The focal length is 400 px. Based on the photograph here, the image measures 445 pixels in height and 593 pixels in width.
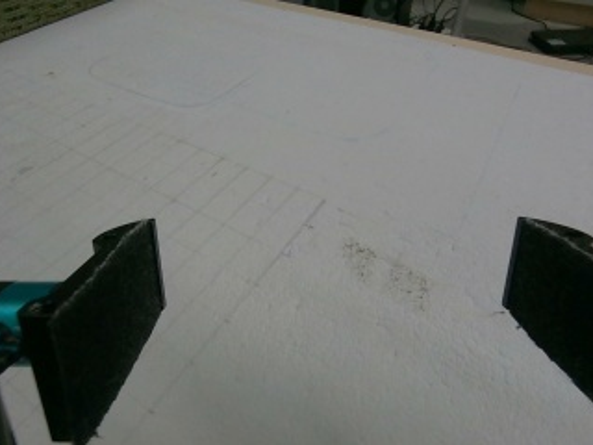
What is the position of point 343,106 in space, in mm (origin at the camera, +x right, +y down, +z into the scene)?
(37, -90, 315)

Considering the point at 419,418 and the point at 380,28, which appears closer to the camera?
the point at 419,418

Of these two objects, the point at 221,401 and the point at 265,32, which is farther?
the point at 265,32

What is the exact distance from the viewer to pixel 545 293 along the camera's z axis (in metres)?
0.09

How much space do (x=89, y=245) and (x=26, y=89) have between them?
0.694 ft

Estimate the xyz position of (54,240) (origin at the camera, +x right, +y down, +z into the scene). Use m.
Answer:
(-0.134, 0.010, 0.220)

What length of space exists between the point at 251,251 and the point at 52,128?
197 mm

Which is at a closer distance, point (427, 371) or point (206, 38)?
point (427, 371)

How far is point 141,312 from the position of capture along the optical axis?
89 mm

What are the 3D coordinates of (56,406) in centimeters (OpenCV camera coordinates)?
(-3.7, 2.9, 6.1)

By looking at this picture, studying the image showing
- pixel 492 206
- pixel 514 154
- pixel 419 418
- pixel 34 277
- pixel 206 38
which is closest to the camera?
pixel 419 418

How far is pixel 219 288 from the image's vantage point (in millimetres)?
197

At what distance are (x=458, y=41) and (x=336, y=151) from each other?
0.23 m

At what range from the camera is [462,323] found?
185 millimetres

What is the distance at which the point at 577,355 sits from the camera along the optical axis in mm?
76

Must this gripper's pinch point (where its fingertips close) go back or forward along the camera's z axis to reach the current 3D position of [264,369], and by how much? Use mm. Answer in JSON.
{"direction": "forward", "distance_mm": 57}

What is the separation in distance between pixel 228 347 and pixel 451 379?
0.310 feet

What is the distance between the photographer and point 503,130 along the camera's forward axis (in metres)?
0.29

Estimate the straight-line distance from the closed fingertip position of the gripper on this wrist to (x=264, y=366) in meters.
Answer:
0.08

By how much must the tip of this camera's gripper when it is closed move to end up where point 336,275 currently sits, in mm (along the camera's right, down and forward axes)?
(13, 20, 91)

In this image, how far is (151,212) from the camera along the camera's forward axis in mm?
234

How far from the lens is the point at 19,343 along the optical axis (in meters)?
0.07

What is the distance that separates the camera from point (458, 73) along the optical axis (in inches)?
13.87

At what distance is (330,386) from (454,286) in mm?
81

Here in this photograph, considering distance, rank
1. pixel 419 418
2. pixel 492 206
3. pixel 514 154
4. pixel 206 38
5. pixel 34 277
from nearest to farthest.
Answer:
pixel 419 418 < pixel 34 277 < pixel 492 206 < pixel 514 154 < pixel 206 38

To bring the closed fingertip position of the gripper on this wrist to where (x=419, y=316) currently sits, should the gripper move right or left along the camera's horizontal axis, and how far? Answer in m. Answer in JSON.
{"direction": "right", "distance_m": 0.050}

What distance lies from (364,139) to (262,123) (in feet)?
0.25
